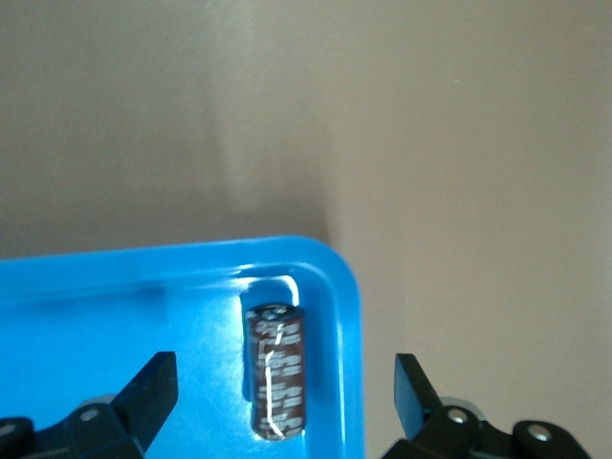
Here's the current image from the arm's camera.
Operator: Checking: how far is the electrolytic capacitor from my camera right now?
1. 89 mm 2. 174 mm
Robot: 2. 174 mm
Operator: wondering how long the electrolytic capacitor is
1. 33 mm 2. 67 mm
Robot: 2. 67 mm
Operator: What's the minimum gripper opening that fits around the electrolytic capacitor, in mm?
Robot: 26 mm
